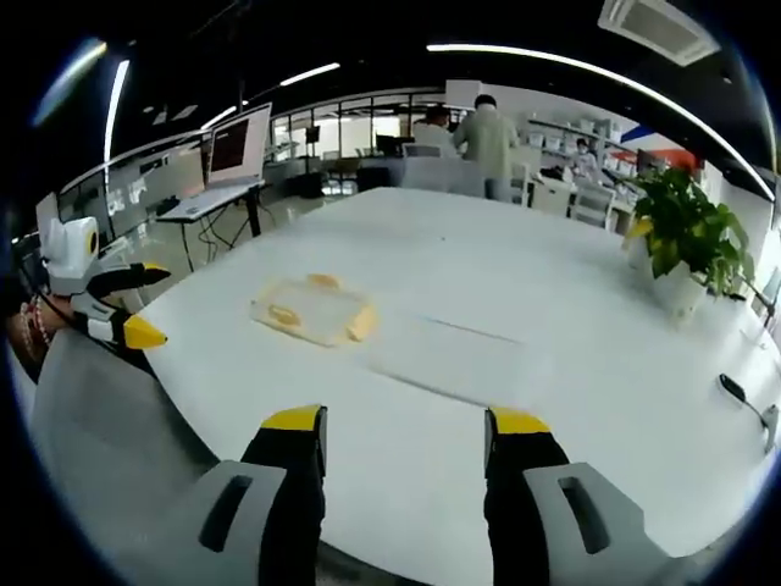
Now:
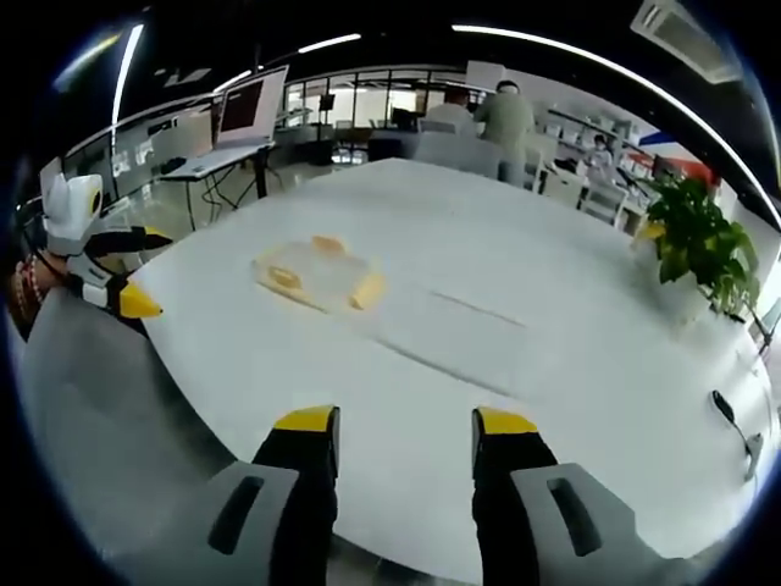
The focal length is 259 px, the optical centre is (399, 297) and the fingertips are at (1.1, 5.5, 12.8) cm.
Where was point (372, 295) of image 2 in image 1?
[369, 327]
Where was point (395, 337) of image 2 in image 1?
[394, 365]
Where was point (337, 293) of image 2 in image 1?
[335, 327]
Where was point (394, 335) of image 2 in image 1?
[393, 363]
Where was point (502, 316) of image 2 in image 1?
[497, 336]
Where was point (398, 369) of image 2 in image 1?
[398, 395]
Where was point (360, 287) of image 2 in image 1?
[357, 320]
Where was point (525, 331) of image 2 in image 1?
[521, 347]
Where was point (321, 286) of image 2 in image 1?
[319, 321]
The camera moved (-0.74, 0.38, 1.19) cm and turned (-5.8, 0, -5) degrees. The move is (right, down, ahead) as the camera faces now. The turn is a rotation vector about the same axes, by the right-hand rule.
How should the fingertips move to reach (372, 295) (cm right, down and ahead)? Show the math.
Match in image 1: (369, 327)
Lens distortion: small
Corrected for the turn = (369, 327) rotated by (5.8, 0, 5) degrees = (368, 298)
Parallax in x = 368 - 372 = -4 px, too small to triangulate
Estimated depth ≈ 33.0 cm
Right of the camera = (x - centre x) · depth / focal length = (372 - 399) · 33.0 / 259 = -3.4 cm
Down from the camera = (y - centre y) · depth / focal length = (295 - 297) · 33.0 / 259 = -0.3 cm
From the fingertips = (right, down, depth) - fingertips = (-3.4, -0.3, 33.0) - (1.1, 5.5, 12.8) = (-4.5, -5.8, 20.2) cm
Between the fingers? no
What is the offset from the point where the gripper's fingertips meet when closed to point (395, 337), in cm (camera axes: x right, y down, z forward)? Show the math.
Match in image 1: (394, 365)
Lens distortion: small
Corrected for the turn = (394, 365) rotated by (5.8, 0, 5) degrees = (389, 337)
Parallax in x = 389 - 395 = -6 px, too small to triangulate
Estimated depth ≈ 27.9 cm
Right of the camera = (x - centre x) · depth / focal length = (395 - 399) · 27.9 / 259 = -0.4 cm
Down from the camera = (y - centre y) · depth / focal length = (337 - 297) · 27.9 / 259 = 4.3 cm
From the fingertips = (right, down, depth) - fingertips = (-0.4, 4.3, 27.9) - (1.1, 5.5, 12.8) = (-1.5, -1.2, 15.1) cm
Between the fingers? no
